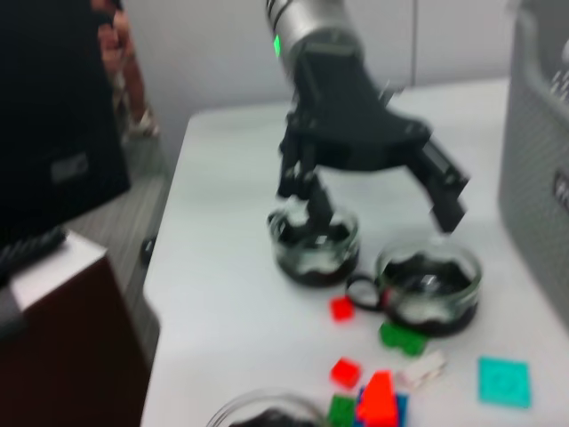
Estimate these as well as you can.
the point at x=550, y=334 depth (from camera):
384 mm.
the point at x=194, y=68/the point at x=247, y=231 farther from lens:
The point at x=194, y=68.
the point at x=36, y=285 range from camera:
813 mm.
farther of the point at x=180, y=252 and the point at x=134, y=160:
The point at x=134, y=160.
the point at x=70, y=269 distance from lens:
836 mm.
